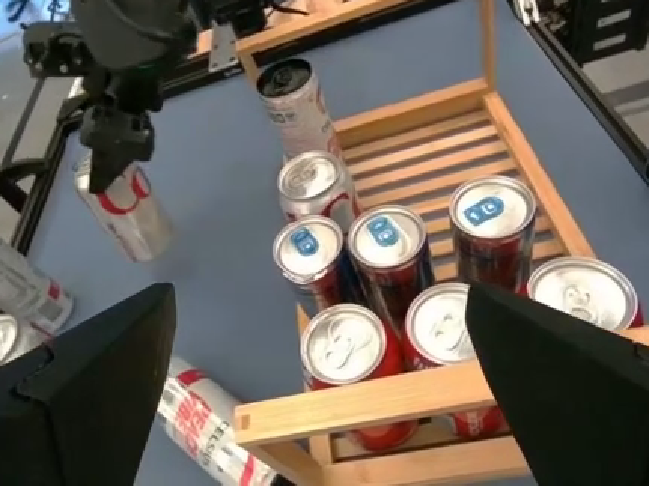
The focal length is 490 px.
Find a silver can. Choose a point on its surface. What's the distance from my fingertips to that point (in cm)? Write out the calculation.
Where the fingertips would meet: pixel (320, 305), depth ~ 11.0 cm
Silver can: pixel (125, 206), depth ~ 48.0 cm
Forward = object depth - fingertip depth = 48.0 - 11.0 = 37.0 cm
Right of the fingertips ~ -15.7 cm
Down from the fingertips ~ -3.2 cm
Total distance = sqrt(forward**2 + right**2 + down**2) = sqrt(37.0**2 + (-15.7)**2 + (-3.2)**2) = 40.3 cm
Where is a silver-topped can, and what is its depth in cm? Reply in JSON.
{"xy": [493, 202], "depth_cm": 32.0}
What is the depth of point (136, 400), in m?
0.085
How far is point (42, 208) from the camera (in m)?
0.748
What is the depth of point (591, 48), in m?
0.845
